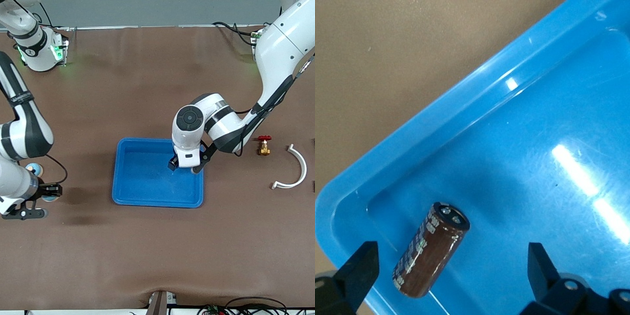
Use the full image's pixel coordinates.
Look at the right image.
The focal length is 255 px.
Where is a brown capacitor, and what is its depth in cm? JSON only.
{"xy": [430, 249], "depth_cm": 16.0}
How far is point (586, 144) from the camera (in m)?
0.17
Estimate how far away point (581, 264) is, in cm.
18.7
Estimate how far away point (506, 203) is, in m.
0.18
